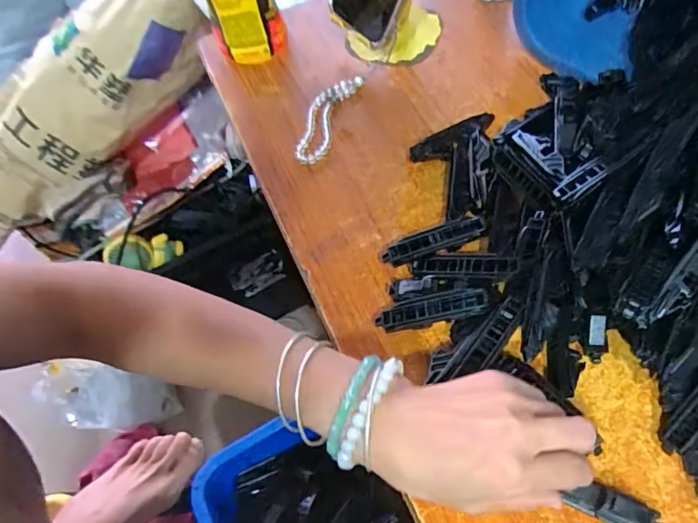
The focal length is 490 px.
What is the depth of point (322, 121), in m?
0.44
